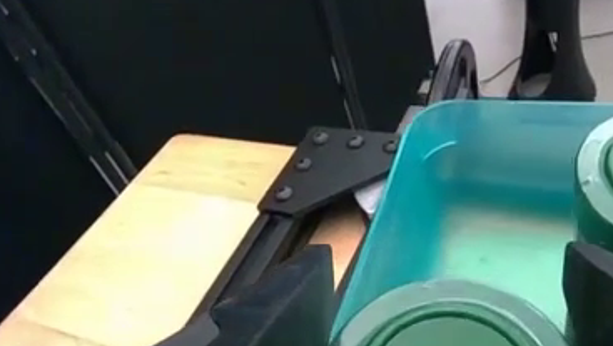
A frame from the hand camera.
Measured from the camera, is the spot at pixel (x=186, y=171) farther than the spot at pixel (x=595, y=154)? Answer yes or no. Yes
What depth would a depth sensor at the camera report for the spot at pixel (x=608, y=74)? 1560 millimetres
How far does the spot at pixel (x=99, y=211) lie from the point of view of this shot? 944 millimetres
How much distance separates the camera from the spot at pixel (x=435, y=269)? 220 millimetres
